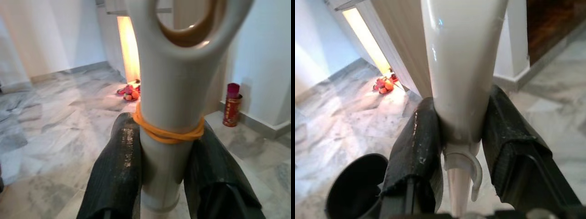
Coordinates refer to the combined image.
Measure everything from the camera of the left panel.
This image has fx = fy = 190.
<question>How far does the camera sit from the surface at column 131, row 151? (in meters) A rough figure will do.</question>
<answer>The surface at column 131, row 151 sits about 0.06 m away.</answer>
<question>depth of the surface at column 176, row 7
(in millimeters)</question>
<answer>Maybe 998 mm.</answer>
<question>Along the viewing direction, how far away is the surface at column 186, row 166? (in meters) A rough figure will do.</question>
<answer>0.08 m, roughly.</answer>
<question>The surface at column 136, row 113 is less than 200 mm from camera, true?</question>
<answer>yes</answer>
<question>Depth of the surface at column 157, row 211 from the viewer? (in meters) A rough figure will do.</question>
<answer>About 0.09 m from the camera.</answer>
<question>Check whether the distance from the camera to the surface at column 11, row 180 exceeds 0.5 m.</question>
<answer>yes</answer>
